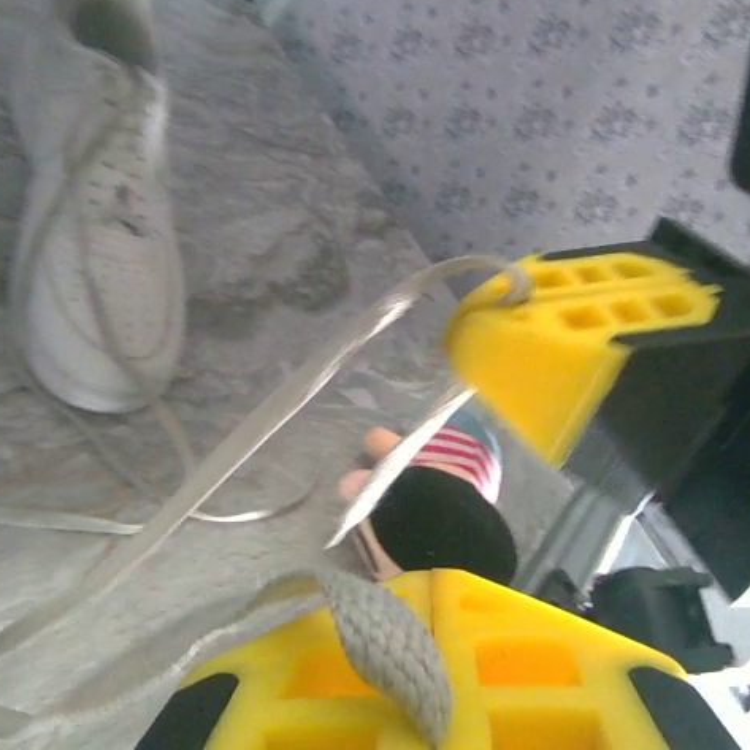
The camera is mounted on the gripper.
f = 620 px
Operator: left or right: which way does the small plush toy go to reach the shoe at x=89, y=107?
Robot: left
Operator: To head to the shoe, should the small plush toy move down or up in the image?
Robot: up
Operator: Would the gripper's fingertips pass the small plush toy on a forward move of 50 centimetres? Write 1 for yes and 0 for no.
Robot: 1
